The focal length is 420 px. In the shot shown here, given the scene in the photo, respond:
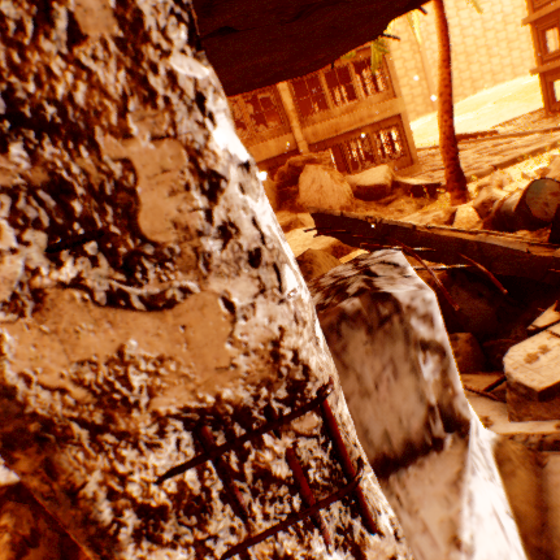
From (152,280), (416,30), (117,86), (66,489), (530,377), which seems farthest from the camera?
(416,30)

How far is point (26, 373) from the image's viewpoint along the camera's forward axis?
0.69 meters

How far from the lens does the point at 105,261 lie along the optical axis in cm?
69

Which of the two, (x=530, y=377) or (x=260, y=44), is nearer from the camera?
(x=530, y=377)

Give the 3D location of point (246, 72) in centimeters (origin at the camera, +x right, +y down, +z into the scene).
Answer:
(-30, -200, 400)

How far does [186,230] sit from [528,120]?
1374 inches

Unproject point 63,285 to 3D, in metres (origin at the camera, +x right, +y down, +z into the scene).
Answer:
(-0.32, 0.01, 0.67)

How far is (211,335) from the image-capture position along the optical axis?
724 millimetres

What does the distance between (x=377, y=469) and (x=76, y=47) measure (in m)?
1.64

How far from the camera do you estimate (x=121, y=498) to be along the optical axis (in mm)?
775

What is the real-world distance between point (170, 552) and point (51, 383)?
0.39 metres

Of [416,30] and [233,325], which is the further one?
[416,30]

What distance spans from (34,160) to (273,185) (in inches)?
532

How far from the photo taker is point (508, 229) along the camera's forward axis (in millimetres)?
5141

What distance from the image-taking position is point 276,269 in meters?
0.75

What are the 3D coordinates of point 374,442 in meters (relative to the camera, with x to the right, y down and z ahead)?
(0.38, 0.64, 1.64)

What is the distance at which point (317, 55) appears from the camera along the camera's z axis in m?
4.18

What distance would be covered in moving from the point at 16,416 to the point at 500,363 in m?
3.97

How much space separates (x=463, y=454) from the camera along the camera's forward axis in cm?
148

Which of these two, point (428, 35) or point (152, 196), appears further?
point (428, 35)

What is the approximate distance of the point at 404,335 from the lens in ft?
5.18

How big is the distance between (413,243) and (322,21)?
243cm

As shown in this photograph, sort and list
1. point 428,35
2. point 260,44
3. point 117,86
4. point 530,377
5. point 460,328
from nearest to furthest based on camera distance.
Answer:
point 117,86 < point 530,377 < point 260,44 < point 460,328 < point 428,35
